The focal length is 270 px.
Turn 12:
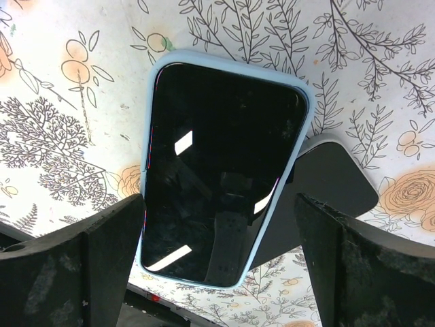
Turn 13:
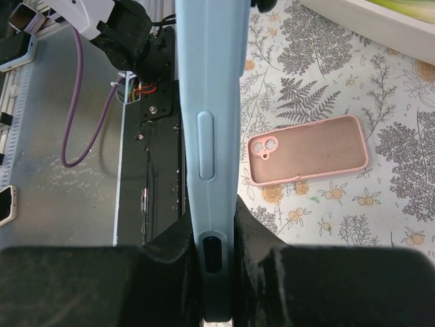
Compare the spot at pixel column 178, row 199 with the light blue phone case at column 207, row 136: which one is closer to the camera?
light blue phone case at column 207, row 136

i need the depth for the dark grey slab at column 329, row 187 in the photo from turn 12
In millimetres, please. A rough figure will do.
160

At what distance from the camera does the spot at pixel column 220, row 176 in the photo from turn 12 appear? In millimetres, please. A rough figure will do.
142

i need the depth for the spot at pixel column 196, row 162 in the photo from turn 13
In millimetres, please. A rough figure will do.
70

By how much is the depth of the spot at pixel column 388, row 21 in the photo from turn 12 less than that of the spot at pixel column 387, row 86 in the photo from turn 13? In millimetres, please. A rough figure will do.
233

